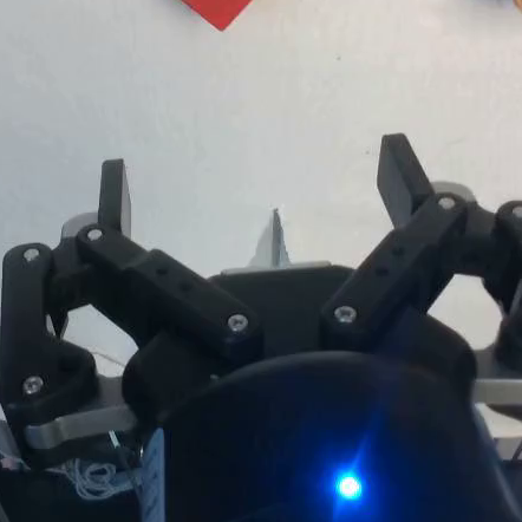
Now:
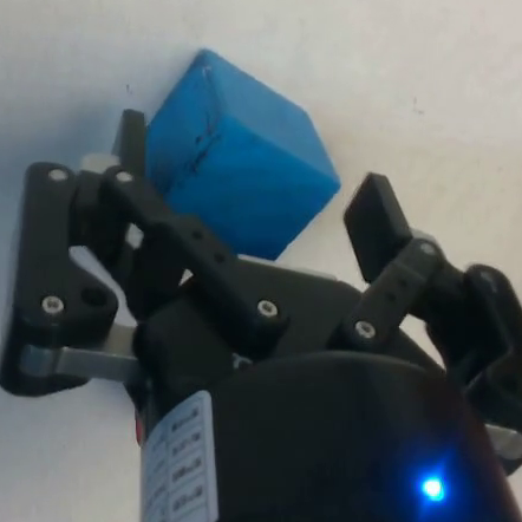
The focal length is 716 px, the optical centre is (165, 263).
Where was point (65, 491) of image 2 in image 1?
[140, 93]
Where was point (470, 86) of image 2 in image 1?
out of view
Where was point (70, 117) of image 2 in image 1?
out of view
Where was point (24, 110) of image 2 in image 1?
out of view
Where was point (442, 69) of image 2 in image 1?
out of view
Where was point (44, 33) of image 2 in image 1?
out of view
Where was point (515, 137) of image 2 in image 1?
out of view
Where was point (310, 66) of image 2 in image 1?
out of view
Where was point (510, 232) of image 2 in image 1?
out of view
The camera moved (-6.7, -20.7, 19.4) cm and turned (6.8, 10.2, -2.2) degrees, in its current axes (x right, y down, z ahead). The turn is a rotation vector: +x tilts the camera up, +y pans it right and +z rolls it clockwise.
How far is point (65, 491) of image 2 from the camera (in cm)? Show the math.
Same point in image 1: (140, 93)
Lens distortion: small
Without the rotation = (140, 93) rotated by (-6.8, -10.2, 2.2) degrees = (17, 175)
Parallax in y = 175 - 491 = -316 px
Pixels from centre = 175 - 263 = -88 px
Depth = (focal length * move down - pixels from centre * move ahead) / parallax = (716 * (-20.7) - (-88) * 19.4) / (-316) = (-14821.2 - (-1707.2)) / (-316) = -13114 / (-316) = 41.5 cm
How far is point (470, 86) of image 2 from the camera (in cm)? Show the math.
Same point in image 1: out of view, so can't triangulate
Estimated depth ~ 26.9 cm
